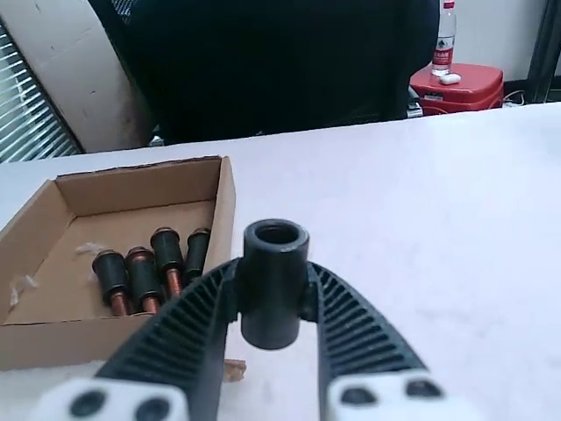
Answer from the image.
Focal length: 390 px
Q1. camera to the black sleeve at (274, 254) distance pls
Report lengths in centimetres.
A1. 11.2 cm

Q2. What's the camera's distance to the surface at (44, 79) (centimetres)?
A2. 102.7 cm

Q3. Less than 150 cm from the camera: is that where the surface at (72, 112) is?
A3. Yes

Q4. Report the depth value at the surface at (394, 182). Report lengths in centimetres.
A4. 33.4 cm

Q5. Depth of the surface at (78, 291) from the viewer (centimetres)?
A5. 27.2 cm

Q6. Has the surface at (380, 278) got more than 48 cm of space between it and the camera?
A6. No

